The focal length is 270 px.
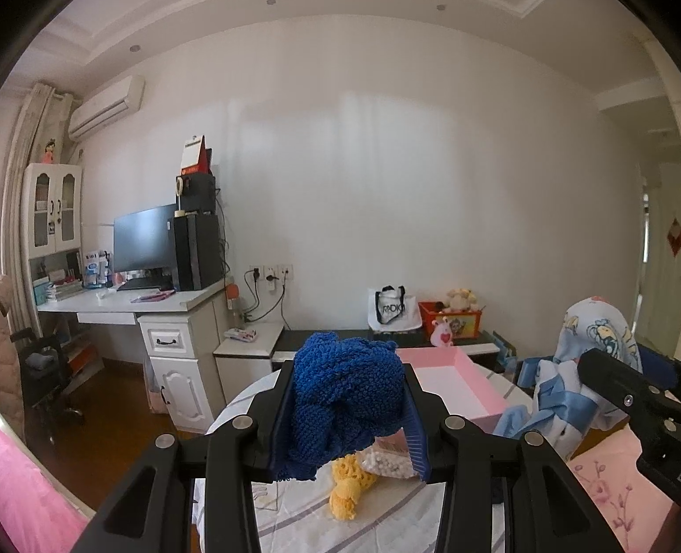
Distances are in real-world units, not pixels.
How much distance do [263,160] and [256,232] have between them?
0.536 m

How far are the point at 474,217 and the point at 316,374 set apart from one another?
2.143m

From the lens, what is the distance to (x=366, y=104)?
1.781 meters

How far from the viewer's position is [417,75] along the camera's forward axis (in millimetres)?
1721

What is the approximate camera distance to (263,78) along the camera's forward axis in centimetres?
173.2

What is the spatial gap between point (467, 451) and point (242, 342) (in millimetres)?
1820

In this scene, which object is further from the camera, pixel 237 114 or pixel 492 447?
pixel 237 114

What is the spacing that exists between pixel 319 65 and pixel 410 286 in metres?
1.871

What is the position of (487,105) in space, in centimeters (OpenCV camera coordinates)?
(118.5, -143.9, 174.8)

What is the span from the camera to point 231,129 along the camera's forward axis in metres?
1.811

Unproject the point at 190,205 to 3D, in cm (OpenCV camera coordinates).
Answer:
(-101.2, -50.2, 166.3)

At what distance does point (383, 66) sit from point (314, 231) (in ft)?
4.767

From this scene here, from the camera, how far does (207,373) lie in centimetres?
151.7

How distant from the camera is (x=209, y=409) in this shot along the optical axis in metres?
1.482

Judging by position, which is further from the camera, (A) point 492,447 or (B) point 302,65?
(B) point 302,65

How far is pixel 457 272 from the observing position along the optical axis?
1.985m

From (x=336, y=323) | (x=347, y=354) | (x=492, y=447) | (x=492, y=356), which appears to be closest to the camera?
(x=492, y=447)

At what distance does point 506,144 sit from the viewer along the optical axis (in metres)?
1.804

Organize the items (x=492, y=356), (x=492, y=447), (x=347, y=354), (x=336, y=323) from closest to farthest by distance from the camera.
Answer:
(x=492, y=447) → (x=347, y=354) → (x=492, y=356) → (x=336, y=323)

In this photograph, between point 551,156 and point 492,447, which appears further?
point 551,156

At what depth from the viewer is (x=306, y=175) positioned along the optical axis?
74.00 inches

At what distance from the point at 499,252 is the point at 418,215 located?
737mm

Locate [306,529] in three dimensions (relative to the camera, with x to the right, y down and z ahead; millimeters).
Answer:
(-38, 273, 208)
